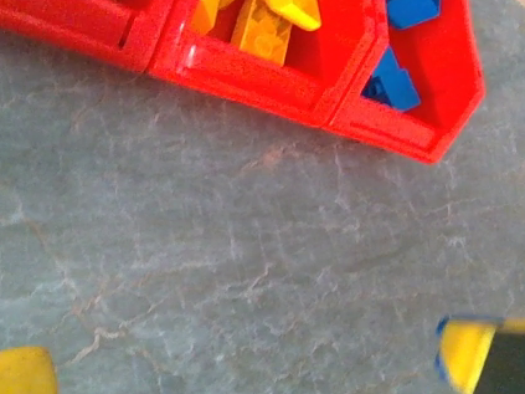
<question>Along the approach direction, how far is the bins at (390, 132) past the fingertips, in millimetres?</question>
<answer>269 mm</answer>
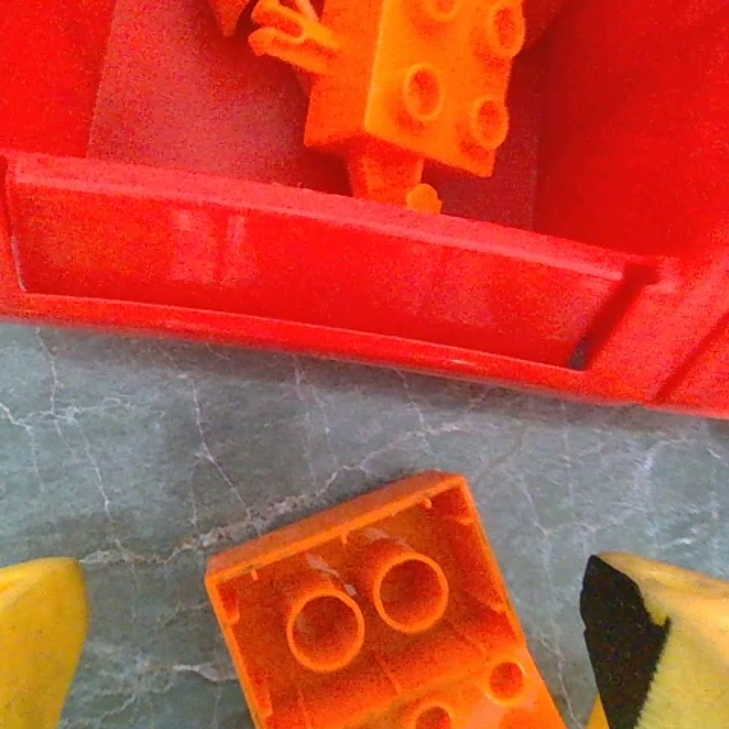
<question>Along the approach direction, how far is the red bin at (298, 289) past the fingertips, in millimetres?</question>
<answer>18 mm</answer>
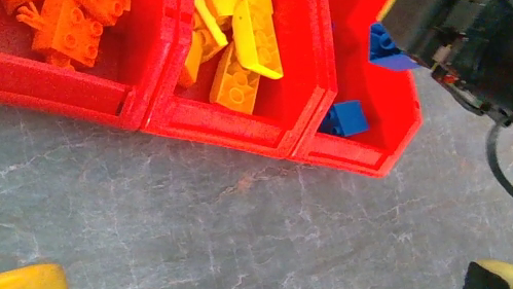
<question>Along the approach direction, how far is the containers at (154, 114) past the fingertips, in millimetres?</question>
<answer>164 mm</answer>
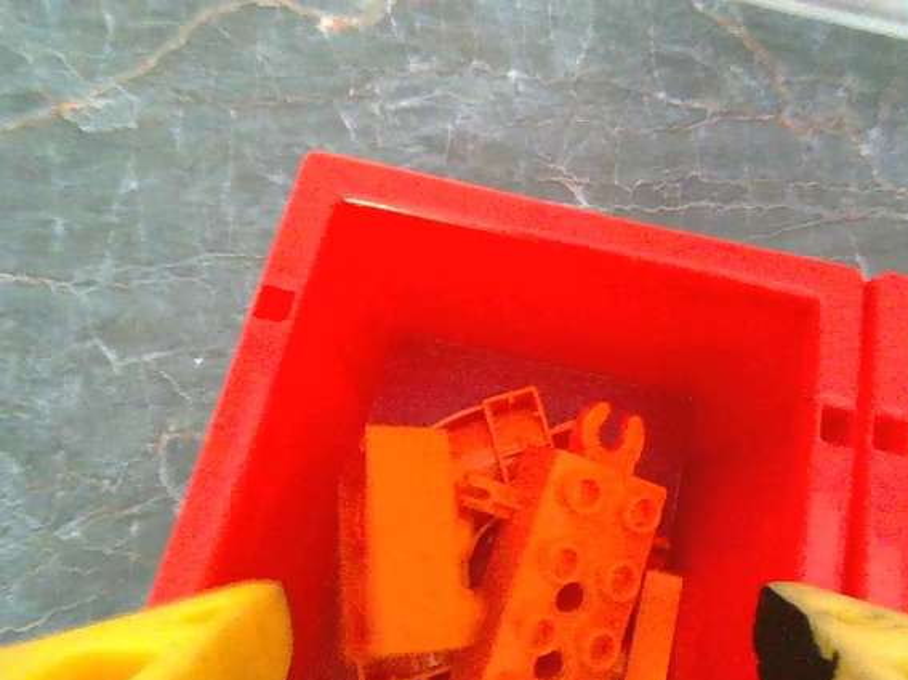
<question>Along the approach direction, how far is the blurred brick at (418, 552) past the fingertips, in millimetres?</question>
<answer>41 mm</answer>
